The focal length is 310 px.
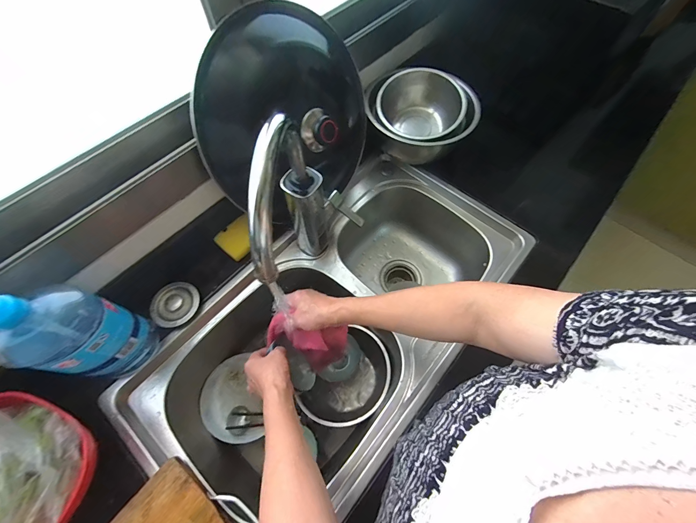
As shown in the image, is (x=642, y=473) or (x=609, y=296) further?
(x=609, y=296)

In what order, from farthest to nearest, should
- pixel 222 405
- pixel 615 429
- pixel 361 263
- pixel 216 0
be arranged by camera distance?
pixel 361 263, pixel 222 405, pixel 216 0, pixel 615 429

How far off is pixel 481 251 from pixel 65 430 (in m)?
0.785

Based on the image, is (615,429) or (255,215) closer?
(615,429)

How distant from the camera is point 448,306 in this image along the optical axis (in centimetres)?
38.6

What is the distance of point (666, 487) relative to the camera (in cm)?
15.3

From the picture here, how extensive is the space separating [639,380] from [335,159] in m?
0.590

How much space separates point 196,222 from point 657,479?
0.650m

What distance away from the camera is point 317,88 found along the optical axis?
576 millimetres

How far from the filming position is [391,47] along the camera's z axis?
0.915 meters

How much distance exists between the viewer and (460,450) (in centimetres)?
25.4

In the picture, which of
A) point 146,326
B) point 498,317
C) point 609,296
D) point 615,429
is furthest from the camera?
point 146,326

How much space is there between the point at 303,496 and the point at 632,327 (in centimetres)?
34.2

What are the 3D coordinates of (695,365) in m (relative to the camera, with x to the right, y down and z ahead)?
(0.195, 0.059, 0.173)

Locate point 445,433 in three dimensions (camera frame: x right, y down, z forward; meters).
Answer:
(0.090, 0.158, 0.283)

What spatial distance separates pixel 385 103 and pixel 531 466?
0.764m

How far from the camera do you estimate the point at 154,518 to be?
419 millimetres

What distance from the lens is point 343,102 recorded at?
60.3 centimetres

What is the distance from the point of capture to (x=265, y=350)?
0.573 metres

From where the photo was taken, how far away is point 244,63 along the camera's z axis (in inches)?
20.57

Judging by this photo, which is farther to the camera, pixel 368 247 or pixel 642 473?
pixel 368 247

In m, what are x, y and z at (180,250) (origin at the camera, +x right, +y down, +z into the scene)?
(-0.316, -0.021, 0.579)

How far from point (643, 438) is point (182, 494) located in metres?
0.525
